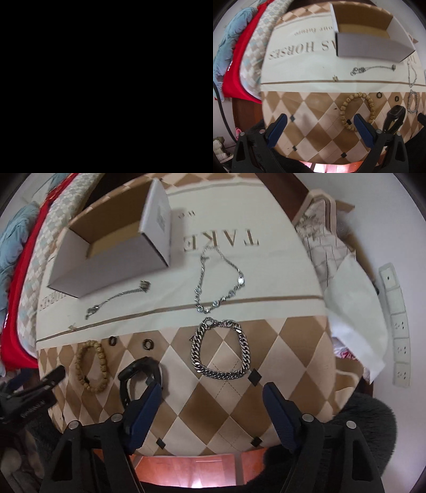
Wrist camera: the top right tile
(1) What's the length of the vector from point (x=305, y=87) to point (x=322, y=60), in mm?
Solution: 67 millimetres or so.
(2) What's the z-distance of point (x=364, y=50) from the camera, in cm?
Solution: It's 12.2 centimetres away.
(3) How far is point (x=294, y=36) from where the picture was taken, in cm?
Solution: It's 19.1 centimetres away.
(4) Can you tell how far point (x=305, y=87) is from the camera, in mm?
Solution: Point (x=305, y=87) sits about 167 millimetres away.
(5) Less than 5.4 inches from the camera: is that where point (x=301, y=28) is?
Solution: No
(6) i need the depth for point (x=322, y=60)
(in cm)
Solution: I'd say 16.6 centimetres.
